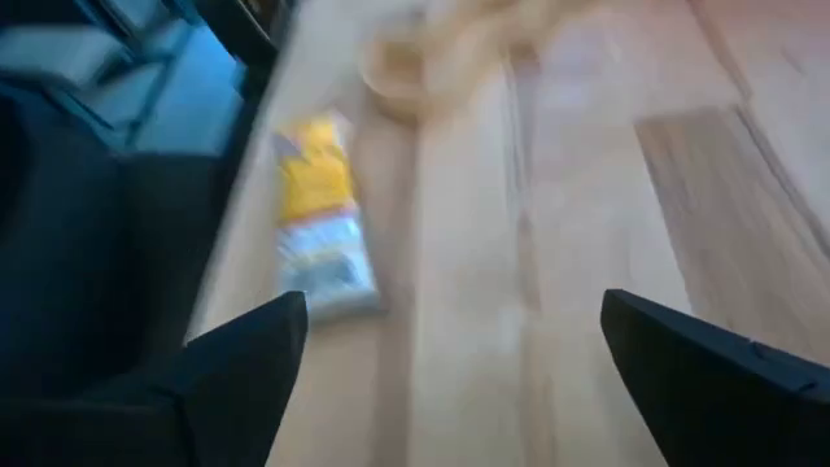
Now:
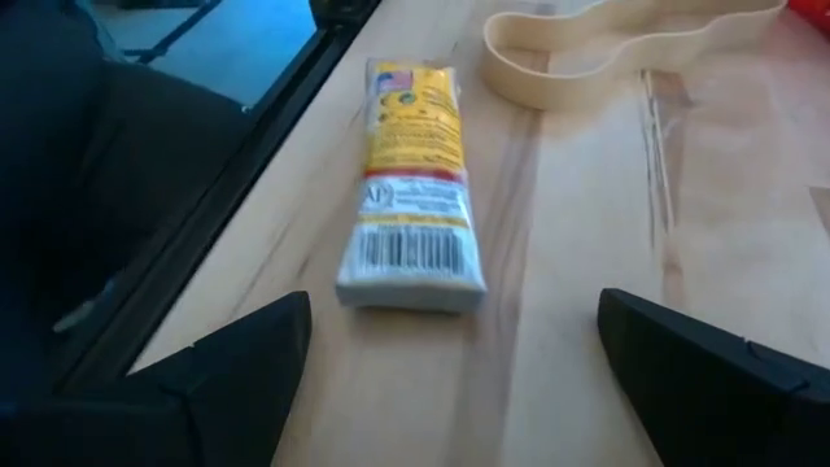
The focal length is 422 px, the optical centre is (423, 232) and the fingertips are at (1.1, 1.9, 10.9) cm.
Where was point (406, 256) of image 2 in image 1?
[316, 284]
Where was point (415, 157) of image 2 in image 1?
[313, 205]
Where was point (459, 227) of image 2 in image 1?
[351, 250]
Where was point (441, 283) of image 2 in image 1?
[344, 297]
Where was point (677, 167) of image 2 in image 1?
[529, 137]
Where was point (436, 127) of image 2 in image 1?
[324, 177]
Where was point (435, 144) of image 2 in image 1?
[325, 192]
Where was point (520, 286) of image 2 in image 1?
[415, 274]
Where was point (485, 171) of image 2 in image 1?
[380, 187]
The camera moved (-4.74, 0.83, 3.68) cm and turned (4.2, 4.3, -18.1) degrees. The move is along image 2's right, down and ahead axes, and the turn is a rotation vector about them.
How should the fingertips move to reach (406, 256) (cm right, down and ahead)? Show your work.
Match in image 1: (316, 284)
Lens distortion: small
Corrected for the turn = (316, 284) rotated by (-4.2, -4.3, 18.1) degrees = (265, 275)
Shift in x = 265 - 406 = -141 px
Pixels from centre = 265 - 423 = -158 px
Depth = (focal length * move right - pixels from centre * move ahead) / shift = (422 * (-4.74) - (-158) * 3.68) / (-141) = (-2000.28 - (-581.44)) / (-141) = -1418.84 / (-141) = 10.1 cm
Right of the camera = (x - centre x) * depth / focal length = (406 - 423) * 10.1 / 422 = -0.4 cm
Down from the camera = (y - centre y) * depth / focal length = (256 - 232) * 10.1 / 422 = 0.6 cm
Offset = (right, down, depth) - fingertips = (-0.4, 0.6, 10.1) - (1.1, 1.9, 10.9) = (-1.5, -1.3, -0.8) cm
Between the fingers? maybe
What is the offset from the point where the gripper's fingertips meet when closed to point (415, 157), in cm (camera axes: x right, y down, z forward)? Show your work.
Match in image 1: (313, 205)
Lens distortion: small
Corrected for the turn = (313, 205) rotated by (-4.2, -4.3, 18.1) degrees = (289, 197)
Shift in x = 289 - 415 = -126 px
Pixels from centre = 289 - 423 = -134 px
Depth = (focal length * move right - pixels from centre * move ahead) / shift = (422 * (-4.74) - (-134) * 3.68) / (-126) = (-2000.28 - (-493.12)) / (-126) = -1507.16 / (-126) = 12.0 cm
Right of the camera = (x - centre x) * depth / focal length = (415 - 423) * 12.0 / 422 = -0.2 cm
Down from the camera = (y - centre y) * depth / focal length = (157 - 232) * 12.0 / 422 = -2.1 cm
Offset = (right, down, depth) - fingertips = (-0.2, -2.1, 12.0) - (1.1, 1.9, 10.9) = (-1.3, -4.0, 1.1) cm
Between the fingers? no
